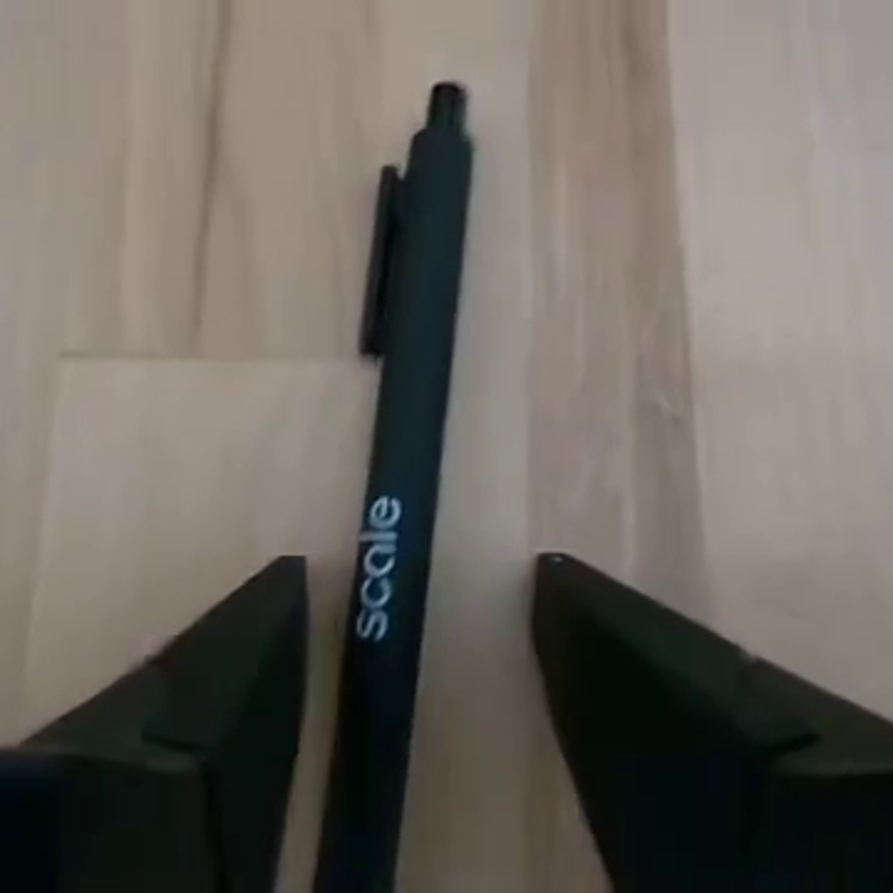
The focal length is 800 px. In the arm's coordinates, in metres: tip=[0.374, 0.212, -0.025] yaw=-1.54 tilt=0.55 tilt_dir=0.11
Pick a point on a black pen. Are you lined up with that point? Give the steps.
Black pen: pixel (400, 472)
Where the gripper would land: (417, 585)
Offset right in the image ≈ -0.003 m
Offset up in the image ≈ 0.012 m
Image right, in the arm's axes = (cos(yaw), sin(yaw)) = (cos(-1.54), sin(-1.54)) = (0.031, -1.000)
Image up, in the arm's axes = (-sin(yaw), cos(yaw)) = (1.000, 0.031)
Move = offset right × image right + offset up × image up = -0.003 × (0.031, -1.000) + 0.012 × (1.000, 0.031) = (0.012, 0.003) m
Target = tip + move = (0.374, 0.212) + (0.012, 0.003) = (0.386, 0.215) m
Distance to move = √(0.012² + 0.003²) = 0.012 m
Lined up (within 0.02 m)? 0.012 < 0.02, so yes
